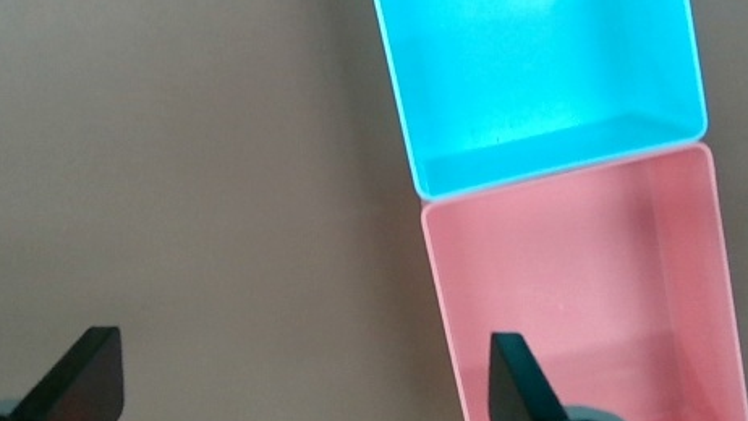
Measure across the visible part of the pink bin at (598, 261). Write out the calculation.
True size ≈ 26.0 cm
Edge pixels: (453, 356), (731, 295)
Apparent size = √((731 - 453)² + (356 - 295)²) = 285 px
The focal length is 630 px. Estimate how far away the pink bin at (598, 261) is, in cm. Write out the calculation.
Depth = focal length × true size / apparent size = 630 × 26.0 / 285 = 57.5 cm
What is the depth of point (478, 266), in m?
0.621
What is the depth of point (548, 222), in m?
0.615
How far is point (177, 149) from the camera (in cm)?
60.0
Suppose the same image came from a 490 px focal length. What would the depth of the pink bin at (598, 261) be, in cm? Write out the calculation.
Depth = focal length × true size / apparent size = 490 × 26.0 / 285 = 44.7 cm
